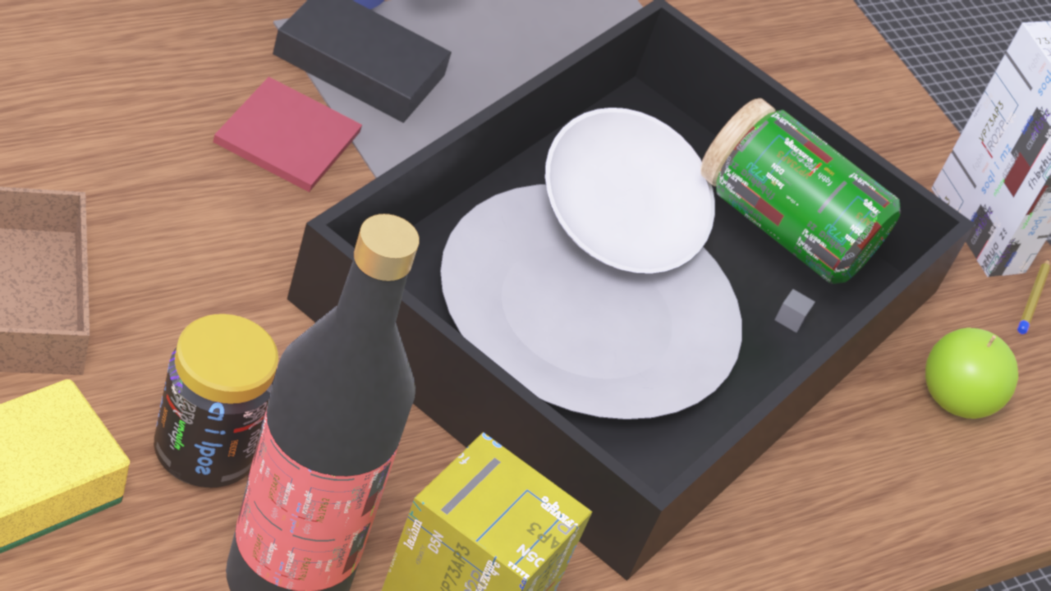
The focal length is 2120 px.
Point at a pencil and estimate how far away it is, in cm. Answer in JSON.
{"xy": [1034, 298], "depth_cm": 161.7}
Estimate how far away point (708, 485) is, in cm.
135.8
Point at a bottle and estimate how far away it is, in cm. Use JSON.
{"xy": [330, 430], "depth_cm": 112.5}
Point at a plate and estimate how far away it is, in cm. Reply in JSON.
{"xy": [586, 313], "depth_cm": 148.3}
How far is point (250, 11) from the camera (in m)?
1.622
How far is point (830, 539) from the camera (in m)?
1.412
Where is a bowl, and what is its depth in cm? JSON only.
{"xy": [629, 190], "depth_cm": 154.3}
